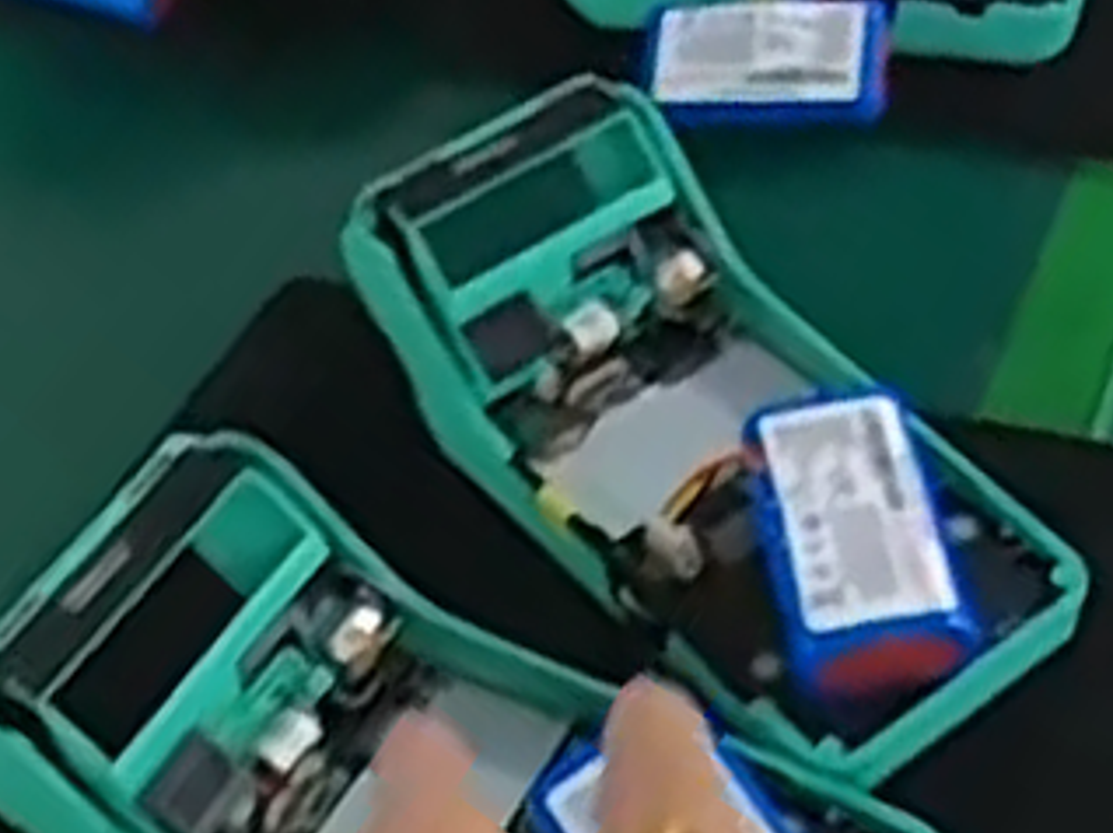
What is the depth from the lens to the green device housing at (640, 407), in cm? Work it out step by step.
Opposite edges: (428, 152), (969, 722)
Actual size parallel to the image plane ≈ 16.8 cm
Size in the image = √((969 - 428)² + (722 - 152)²) = 786 px
Focal length ≈ 2090 px
Distance from the camera = focal length × actual size / size in the image = 2090 × 16.8 / 786 = 44.7 cm
